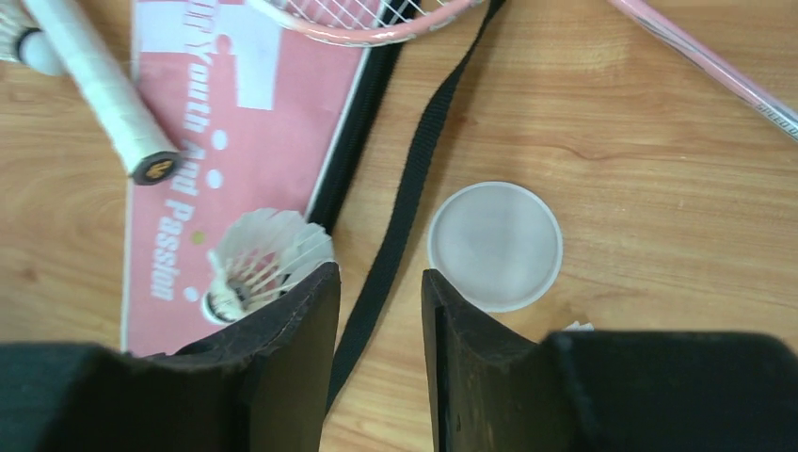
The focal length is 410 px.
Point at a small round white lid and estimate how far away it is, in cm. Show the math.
Pixel: (494, 240)
Endpoints: (449, 199), (547, 289)
Size in the image = sqrt((547 - 449)^2 + (289 - 199)^2) = 133 px
Physical size: about 6.7 cm
Distance from the camera = focal length * physical size / size in the image = 410 * 6.7 / 133 = 20.7 cm
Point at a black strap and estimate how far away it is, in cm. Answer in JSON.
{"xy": [370, 303], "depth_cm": 22.9}
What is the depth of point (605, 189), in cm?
18.8
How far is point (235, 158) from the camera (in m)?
0.24
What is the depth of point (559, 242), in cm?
19.4
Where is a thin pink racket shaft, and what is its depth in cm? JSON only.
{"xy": [655, 18], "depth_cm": 16.2}
